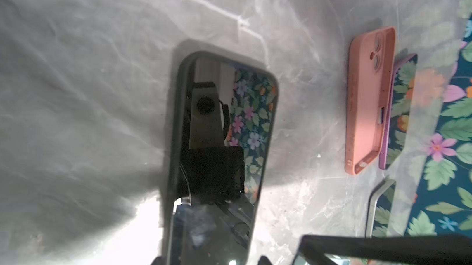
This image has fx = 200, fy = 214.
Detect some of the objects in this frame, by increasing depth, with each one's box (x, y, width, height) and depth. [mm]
- pink phone case: [345, 27, 51, 148]; 215 mm
- purple phone case: [379, 53, 37, 117]; 290 mm

